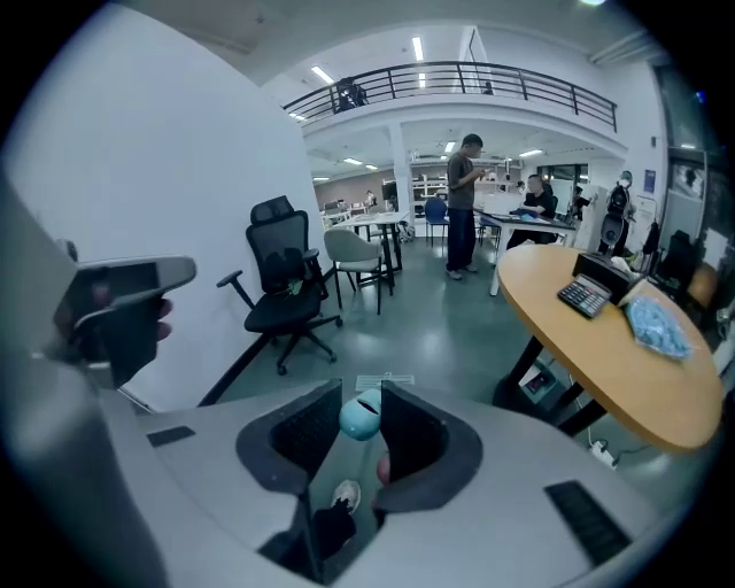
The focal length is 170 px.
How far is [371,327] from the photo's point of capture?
4.519 feet

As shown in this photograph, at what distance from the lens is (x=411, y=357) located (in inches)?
42.77

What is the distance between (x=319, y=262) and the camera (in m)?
2.018

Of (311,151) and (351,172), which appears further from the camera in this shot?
(351,172)

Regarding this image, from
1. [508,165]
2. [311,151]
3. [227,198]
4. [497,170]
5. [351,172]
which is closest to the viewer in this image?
[227,198]

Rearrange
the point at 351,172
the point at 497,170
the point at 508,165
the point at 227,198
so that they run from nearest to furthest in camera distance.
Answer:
the point at 227,198
the point at 508,165
the point at 497,170
the point at 351,172

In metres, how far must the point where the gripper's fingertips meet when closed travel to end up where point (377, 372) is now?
1.018

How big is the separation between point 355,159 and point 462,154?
3.579 m

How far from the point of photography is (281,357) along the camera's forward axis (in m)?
1.099

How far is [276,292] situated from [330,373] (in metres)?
0.709

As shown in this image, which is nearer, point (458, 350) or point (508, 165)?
point (458, 350)

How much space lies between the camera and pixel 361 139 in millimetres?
2915

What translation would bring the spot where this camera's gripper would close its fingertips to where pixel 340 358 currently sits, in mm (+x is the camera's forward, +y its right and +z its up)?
(1046, -180, -391)

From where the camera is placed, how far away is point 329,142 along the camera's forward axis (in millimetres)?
2855

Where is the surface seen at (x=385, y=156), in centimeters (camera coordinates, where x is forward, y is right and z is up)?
(386.8, 47.1, 366.1)

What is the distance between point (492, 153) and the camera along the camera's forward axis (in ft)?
8.857

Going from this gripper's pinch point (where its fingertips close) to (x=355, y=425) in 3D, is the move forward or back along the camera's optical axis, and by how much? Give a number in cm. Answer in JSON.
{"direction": "back", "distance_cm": 2.2}

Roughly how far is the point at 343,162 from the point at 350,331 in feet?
15.226

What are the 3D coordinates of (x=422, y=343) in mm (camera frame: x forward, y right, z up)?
(1169, 385, -347)

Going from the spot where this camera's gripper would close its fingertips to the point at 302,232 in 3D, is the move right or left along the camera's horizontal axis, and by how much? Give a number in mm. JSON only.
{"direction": "left", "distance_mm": 471}

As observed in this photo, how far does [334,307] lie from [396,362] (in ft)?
2.851

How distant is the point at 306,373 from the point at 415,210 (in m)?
3.722

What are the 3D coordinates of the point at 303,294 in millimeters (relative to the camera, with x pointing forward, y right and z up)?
(1110, -422, 2)

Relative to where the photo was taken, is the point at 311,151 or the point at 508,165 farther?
the point at 311,151

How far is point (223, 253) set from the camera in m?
0.973

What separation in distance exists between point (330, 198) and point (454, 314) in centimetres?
465.6

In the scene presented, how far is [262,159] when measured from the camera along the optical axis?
1.097m
